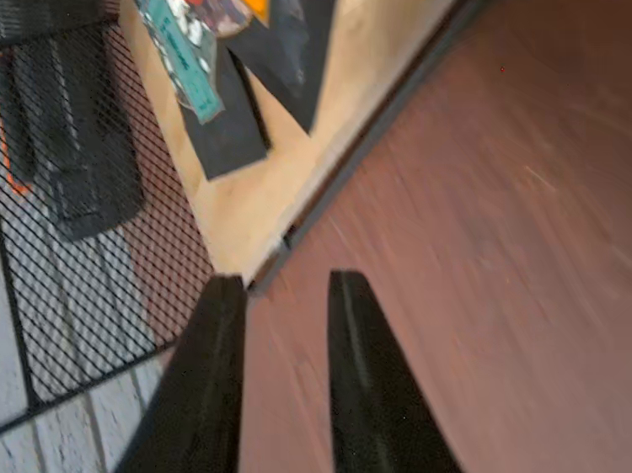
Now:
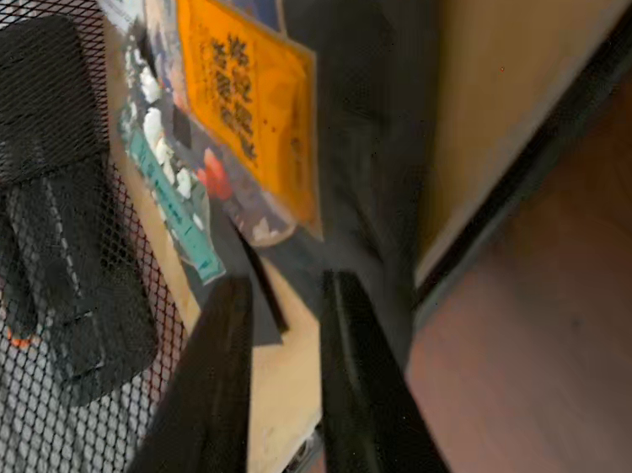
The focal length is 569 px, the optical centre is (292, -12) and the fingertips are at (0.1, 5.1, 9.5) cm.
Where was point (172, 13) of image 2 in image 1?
out of view
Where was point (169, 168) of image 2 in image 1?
[183, 19]
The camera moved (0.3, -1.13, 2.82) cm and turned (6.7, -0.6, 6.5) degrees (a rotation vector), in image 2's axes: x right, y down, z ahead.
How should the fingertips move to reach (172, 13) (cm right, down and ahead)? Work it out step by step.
Same point in image 1: out of view, so can't triangulate
Depth ≈ 13.1 cm
Right of the camera = (x − centre x) × depth ÷ focal length = (172 − 292) × 13.1 ÷ 569 = -2.8 cm
Down from the camera = (y − centre y) × depth ÷ focal length = (13 − (-12)) × 13.1 ÷ 569 = 0.6 cm
From the fingertips = (right, down, depth) − fingertips = (-2.8, 0.6, 13.1) − (0.1, 5.1, 9.5) = (-2.9, -4.5, 3.6) cm
If I closed now, would that point be between the fingertips? no
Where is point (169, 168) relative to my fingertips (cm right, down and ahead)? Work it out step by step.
Same point in image 1: (183, 19)
Lens distortion: small, but non-square pixels can throw off triangulation
Depth ≈ 16.1 cm
Right of the camera ≈ -3.5 cm
Down from the camera ≈ 4.8 cm
From the fingertips = (right, down, depth) − fingertips = (-3.5, 4.8, 16.1) − (0.1, 5.1, 9.5) = (-3.6, -0.3, 6.6) cm
If I closed now, would that point be between the fingertips? no
